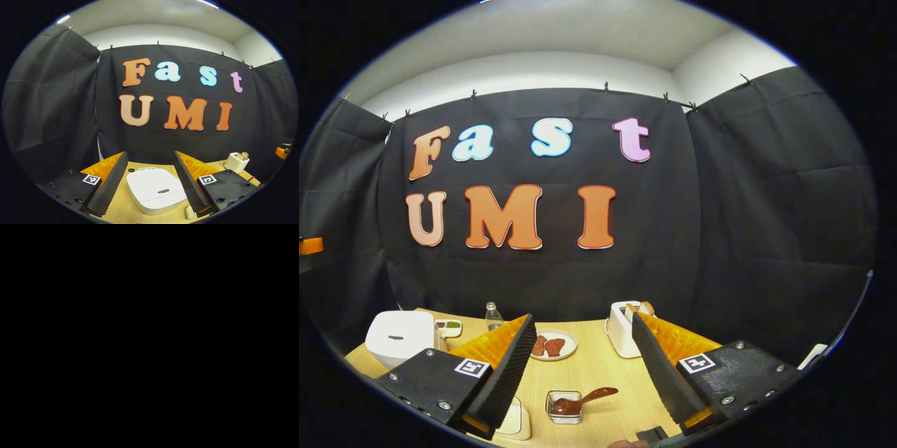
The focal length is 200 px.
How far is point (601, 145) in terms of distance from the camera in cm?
87.4

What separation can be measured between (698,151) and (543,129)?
844 millimetres

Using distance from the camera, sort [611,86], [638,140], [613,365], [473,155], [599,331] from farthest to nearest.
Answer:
[611,86], [638,140], [473,155], [599,331], [613,365]

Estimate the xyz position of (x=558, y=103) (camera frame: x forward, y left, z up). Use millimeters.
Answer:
(835, 185, 705)

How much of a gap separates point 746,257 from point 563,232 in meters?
0.796

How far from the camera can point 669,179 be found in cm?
93.8

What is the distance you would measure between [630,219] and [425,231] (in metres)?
1.008

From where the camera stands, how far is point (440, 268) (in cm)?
73.0

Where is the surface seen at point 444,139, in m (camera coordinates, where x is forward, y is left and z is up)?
(0.717, 0.776, 0.507)

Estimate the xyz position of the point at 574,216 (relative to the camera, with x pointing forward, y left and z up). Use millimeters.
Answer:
(849, 102, 35)

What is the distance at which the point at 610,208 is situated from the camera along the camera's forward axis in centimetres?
88.2

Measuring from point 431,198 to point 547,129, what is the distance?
676mm

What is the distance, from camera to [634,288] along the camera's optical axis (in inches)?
35.67

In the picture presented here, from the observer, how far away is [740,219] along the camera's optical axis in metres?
0.707

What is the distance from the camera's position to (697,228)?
3.166 feet

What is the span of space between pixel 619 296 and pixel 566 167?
0.713 m

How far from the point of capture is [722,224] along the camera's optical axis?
80.9 centimetres

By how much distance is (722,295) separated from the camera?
72.3cm

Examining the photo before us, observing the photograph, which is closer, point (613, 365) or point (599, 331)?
point (613, 365)

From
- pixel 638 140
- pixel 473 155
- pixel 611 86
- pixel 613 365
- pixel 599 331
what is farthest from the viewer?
pixel 611 86

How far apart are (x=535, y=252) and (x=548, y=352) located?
0.470 meters

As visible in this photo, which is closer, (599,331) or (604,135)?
(599,331)
